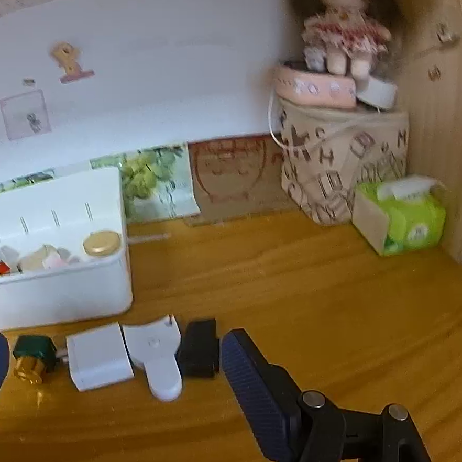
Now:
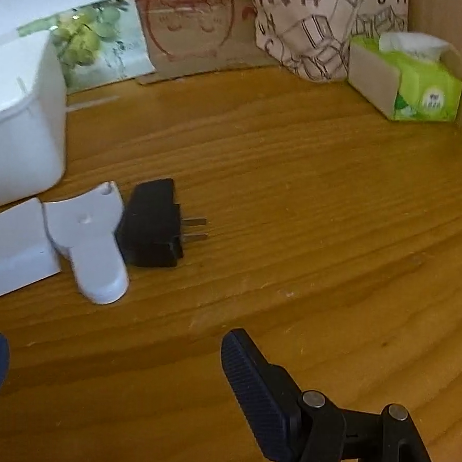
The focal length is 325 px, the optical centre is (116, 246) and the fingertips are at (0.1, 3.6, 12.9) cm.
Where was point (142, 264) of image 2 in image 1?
[192, 375]
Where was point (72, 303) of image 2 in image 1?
[143, 398]
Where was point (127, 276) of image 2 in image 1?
[182, 383]
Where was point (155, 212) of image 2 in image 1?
[203, 341]
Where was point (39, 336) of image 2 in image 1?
[118, 418]
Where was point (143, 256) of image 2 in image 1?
[193, 371]
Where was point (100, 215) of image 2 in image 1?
[165, 341]
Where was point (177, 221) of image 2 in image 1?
[217, 348]
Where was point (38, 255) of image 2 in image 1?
[122, 366]
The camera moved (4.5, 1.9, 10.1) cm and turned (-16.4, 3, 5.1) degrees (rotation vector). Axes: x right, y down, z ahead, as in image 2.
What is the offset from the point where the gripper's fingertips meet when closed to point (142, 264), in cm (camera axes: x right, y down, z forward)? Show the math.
Same point in image 1: (192, 375)
Lens distortion: too large to triangulate
Estimated depth ≈ 19.3 cm
Right of the camera = (x − centre x) × depth ÷ focal length = (142 − 116) × 19.3 ÷ 325 = 1.5 cm
Down from the camera = (y − centre y) × depth ÷ focal length = (264 − 246) × 19.3 ÷ 325 = 1.1 cm
Offset = (right, down, depth) − fingertips = (1.5, 1.1, 19.3) − (0.1, 3.6, 12.9) = (1.4, -2.5, 6.4) cm
Between the fingers? no
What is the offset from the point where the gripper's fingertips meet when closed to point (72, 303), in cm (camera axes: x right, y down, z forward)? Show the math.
Same point in image 1: (143, 398)
Lens distortion: too large to triangulate
Estimated depth ≈ 20.0 cm
Right of the camera = (x − centre x) × depth ÷ focal length = (72 − 116) × 20.0 ÷ 325 = -2.7 cm
Down from the camera = (y − centre y) × depth ÷ focal length = (303 − 246) × 20.0 ÷ 325 = 3.5 cm
Offset = (right, down, depth) − fingertips = (-2.7, 3.5, 20.0) − (0.1, 3.6, 12.9) = (-2.8, -0.1, 7.1) cm
Between the fingers? no
